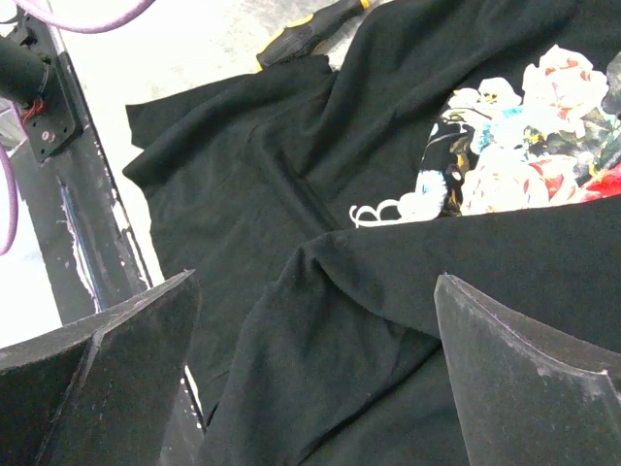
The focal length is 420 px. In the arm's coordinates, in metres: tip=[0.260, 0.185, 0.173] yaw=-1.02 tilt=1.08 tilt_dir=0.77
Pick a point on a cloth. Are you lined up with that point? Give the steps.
Cloth: at (285, 145)
Going straight down, the gripper lands at: (390, 290)
Offset right in the image: about -0.096 m
Offset up in the image: about 0.117 m
Image right, in the arm's axes = (cos(yaw), sin(yaw)) = (cos(-1.02), sin(-1.02)) = (0.523, -0.852)
Image up, in the arm's axes = (-sin(yaw), cos(yaw)) = (0.852, 0.523)
Move = offset right * image right + offset up * image up = -0.096 * (0.523, -0.852) + 0.117 * (0.852, 0.523) = (0.049, 0.143) m
Goal = tip + move = (0.260, 0.185) + (0.049, 0.143) = (0.309, 0.328) m
Length of the move = sqrt(0.049^2 + 0.143^2) = 0.151 m
Lined up (within 0.02 m)? 0.151 >= 0.02, so no
